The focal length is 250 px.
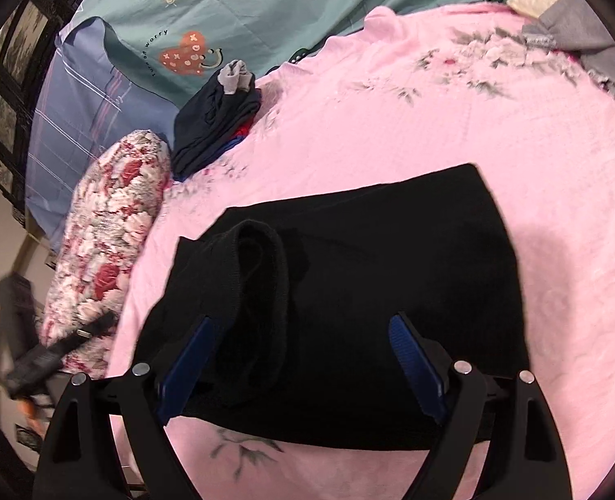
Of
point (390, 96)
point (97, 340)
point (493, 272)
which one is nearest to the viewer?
point (493, 272)

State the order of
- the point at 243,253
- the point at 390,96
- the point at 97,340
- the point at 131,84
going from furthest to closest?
the point at 131,84, the point at 97,340, the point at 390,96, the point at 243,253

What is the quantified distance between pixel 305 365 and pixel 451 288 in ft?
0.33

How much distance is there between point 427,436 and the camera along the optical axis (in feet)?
0.30

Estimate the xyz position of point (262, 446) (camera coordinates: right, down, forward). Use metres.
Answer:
(-0.030, 0.136, 0.132)

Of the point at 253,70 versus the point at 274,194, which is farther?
the point at 253,70

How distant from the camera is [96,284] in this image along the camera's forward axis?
37.5cm

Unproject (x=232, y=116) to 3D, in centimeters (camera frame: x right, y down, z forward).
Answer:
(-13.0, -23.2, 38.0)

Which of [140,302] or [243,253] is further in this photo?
[140,302]

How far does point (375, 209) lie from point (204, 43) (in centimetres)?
59.2

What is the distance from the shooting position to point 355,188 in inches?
8.98

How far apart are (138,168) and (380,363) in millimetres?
648

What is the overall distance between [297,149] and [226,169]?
15.6cm

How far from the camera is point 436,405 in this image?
0.06 metres

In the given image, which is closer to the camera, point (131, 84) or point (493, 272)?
point (493, 272)

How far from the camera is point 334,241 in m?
0.19

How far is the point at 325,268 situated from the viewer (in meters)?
0.18

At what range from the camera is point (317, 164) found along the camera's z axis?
0.28 m

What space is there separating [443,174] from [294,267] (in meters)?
0.14

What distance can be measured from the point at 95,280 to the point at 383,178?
1.788 feet

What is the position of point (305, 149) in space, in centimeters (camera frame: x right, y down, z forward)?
(-0.3, -12.9, 30.4)

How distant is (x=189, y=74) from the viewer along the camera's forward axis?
0.49 m

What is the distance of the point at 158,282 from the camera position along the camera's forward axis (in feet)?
1.22
